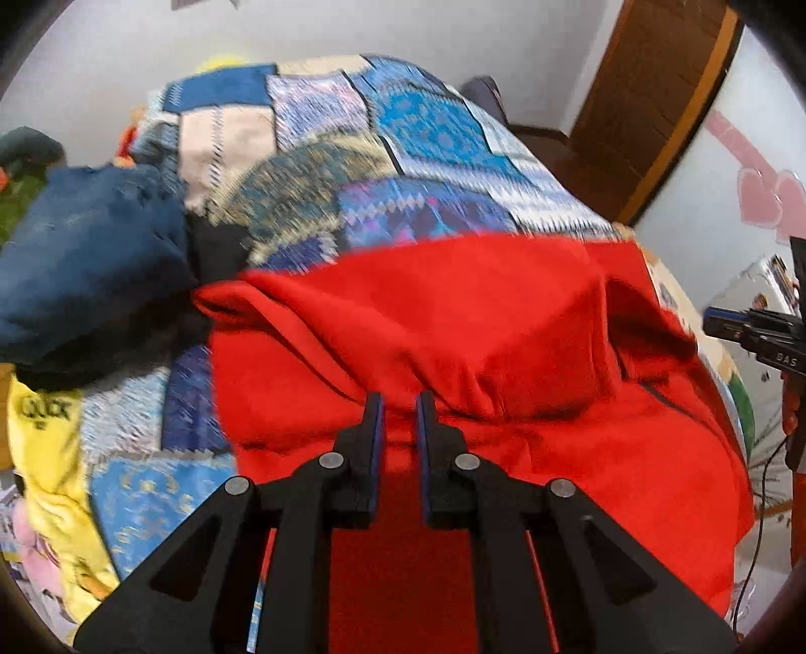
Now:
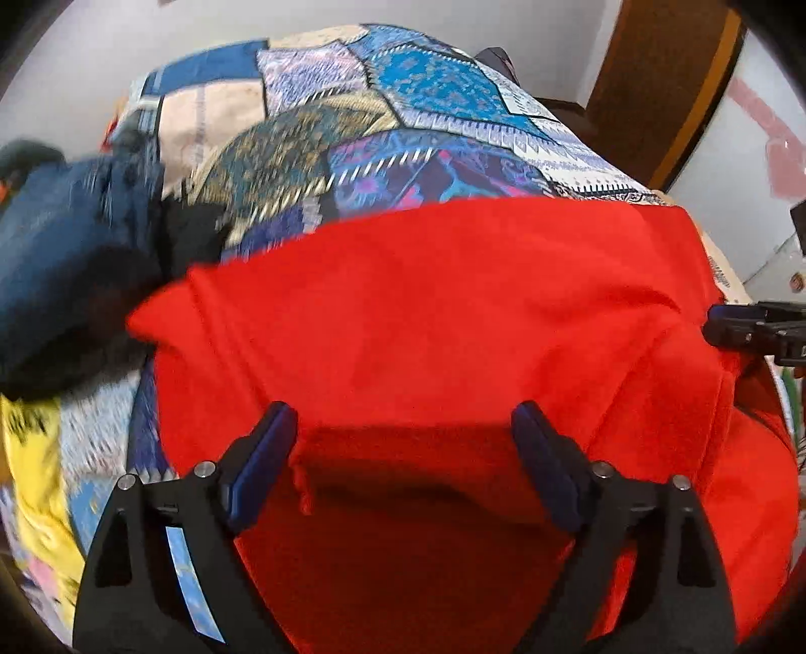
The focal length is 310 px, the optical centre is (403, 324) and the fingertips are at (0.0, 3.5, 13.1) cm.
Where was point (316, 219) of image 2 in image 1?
[331, 251]
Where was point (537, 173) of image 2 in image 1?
[507, 215]
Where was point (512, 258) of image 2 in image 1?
[482, 280]
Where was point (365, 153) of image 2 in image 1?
[369, 195]
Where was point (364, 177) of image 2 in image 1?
[370, 218]
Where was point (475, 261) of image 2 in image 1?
[456, 282]
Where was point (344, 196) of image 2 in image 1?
[354, 233]
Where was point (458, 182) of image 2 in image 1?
[442, 225]
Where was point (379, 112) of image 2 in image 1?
[379, 157]
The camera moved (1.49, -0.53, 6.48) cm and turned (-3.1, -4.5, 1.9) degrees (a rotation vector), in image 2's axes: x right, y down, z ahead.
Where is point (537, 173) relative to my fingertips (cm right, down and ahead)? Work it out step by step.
Same point in image 1: (507, 215)
Lens distortion: too large to triangulate
Depth by eye ≈ 25.2 cm
Right of the camera ≈ 12.8 cm
Down from the camera ≈ -14.5 cm
From the fingertips = (right, down, depth) - fingertips = (12.8, -14.5, 25.2) - (0.0, 3.5, 13.1) = (12.8, -18.0, 12.1) cm
Is that point where the fingertips would close? no
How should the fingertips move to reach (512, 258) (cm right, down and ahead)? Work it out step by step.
Same point in image 1: (482, 280)
Lens distortion: too large to triangulate
Depth by eye ≈ 15.2 cm
Right of the camera ≈ 5.6 cm
Down from the camera ≈ -3.5 cm
From the fingertips = (right, down, depth) - fingertips = (5.6, -3.5, 15.2) - (0.0, 3.5, 13.1) = (5.6, -7.0, 2.1) cm
Is that point where the fingertips would close? no
